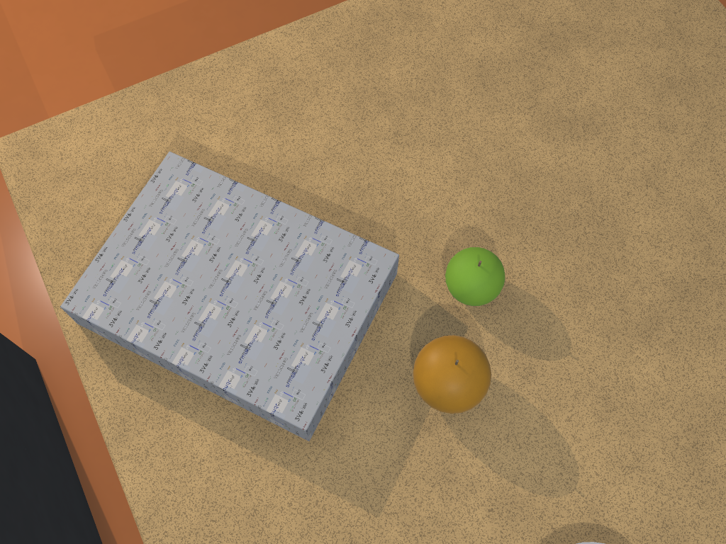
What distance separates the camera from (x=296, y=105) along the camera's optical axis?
952mm

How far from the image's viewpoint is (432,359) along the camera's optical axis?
75.1cm

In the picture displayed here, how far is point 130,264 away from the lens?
0.805 metres

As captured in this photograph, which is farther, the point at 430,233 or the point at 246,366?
the point at 430,233

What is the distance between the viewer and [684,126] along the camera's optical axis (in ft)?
3.094

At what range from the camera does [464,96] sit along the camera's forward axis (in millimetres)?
959

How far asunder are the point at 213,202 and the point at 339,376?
0.776 feet

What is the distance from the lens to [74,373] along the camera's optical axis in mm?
1477

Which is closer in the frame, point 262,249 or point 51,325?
point 262,249

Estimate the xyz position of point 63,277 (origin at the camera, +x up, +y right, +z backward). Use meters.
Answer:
(-0.006, -0.338, -0.857)

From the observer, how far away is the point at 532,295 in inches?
33.54

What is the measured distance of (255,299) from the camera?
790mm

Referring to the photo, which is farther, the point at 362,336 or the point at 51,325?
the point at 51,325

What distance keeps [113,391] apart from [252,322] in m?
0.171

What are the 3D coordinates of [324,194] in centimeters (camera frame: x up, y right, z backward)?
(9.2, -4.6, -90.2)

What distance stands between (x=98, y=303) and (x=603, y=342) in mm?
541

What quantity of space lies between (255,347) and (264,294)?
5.8 cm
